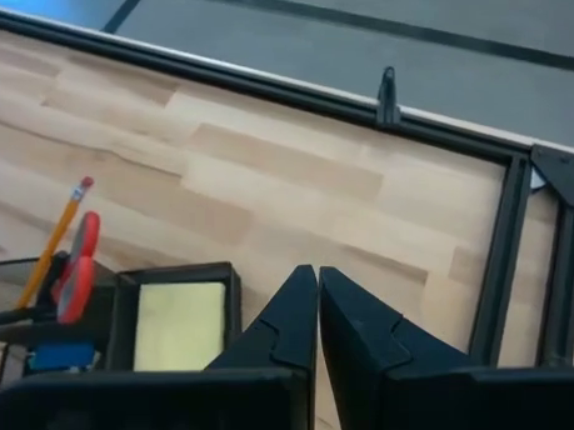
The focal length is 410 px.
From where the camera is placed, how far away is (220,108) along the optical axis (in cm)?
49.8

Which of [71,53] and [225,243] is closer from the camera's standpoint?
[225,243]

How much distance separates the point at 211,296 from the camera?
1.225 feet

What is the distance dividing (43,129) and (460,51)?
68.46 inches

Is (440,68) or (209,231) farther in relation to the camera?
(440,68)

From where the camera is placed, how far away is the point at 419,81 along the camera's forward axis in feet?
5.555

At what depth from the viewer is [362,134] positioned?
466 millimetres

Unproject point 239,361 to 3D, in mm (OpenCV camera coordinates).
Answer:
(-7, 22, 60)

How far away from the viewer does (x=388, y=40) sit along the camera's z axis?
180.7 cm

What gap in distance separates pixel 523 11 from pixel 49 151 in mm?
2082

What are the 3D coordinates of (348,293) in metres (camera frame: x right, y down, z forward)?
(0.013, 0.017, 0.088)

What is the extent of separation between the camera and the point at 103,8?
2032 millimetres

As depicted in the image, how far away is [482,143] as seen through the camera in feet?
1.415

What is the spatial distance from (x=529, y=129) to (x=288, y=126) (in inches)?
56.59

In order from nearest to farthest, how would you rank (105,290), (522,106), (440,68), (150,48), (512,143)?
(105,290) < (512,143) < (150,48) < (522,106) < (440,68)

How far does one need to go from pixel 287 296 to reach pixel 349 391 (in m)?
0.022

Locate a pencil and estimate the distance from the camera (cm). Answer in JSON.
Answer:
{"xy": [65, 216], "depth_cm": 29.6}

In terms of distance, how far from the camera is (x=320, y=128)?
0.474 metres
